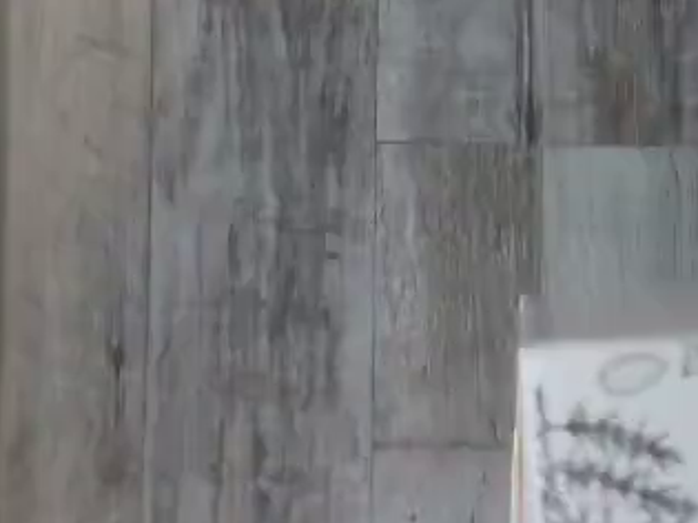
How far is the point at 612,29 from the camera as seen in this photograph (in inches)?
16.40

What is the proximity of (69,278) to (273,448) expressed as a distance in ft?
0.277

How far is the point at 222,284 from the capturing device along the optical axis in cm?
43.4

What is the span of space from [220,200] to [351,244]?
0.145 ft

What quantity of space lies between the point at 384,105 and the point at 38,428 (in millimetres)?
150

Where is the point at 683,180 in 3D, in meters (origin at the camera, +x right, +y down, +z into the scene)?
(0.106, -0.026, 0.415)

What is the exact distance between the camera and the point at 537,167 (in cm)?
42.0

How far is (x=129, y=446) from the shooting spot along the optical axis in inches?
17.27

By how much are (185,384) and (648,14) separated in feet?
0.619

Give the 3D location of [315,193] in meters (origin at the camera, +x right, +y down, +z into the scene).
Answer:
(-0.011, -0.022, 0.429)

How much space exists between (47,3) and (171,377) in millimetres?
126

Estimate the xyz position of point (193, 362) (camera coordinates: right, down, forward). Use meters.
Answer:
(-0.049, 0.032, 0.436)

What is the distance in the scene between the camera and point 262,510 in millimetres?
433

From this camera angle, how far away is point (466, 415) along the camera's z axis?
0.424 meters

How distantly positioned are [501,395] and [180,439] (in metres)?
0.103

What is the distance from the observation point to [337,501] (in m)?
0.430

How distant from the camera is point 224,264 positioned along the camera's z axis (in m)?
0.434

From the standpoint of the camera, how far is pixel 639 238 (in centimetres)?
41.7
